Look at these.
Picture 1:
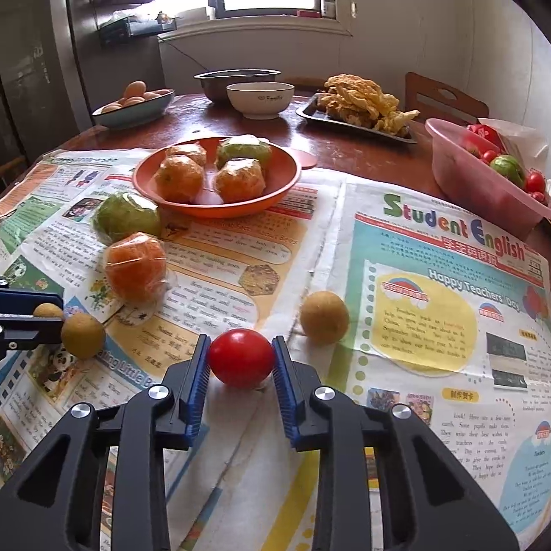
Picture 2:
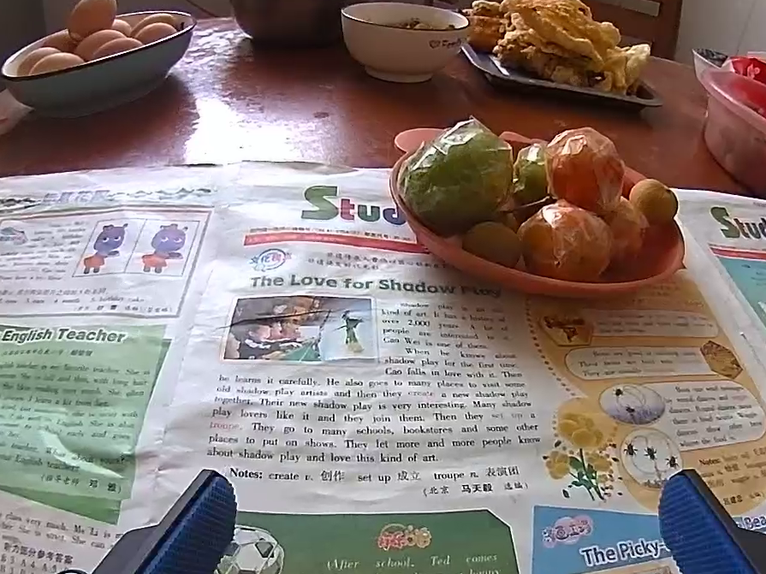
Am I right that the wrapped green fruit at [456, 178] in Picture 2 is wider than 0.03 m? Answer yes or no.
Yes
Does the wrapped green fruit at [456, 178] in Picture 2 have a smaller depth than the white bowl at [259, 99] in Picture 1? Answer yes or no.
Yes
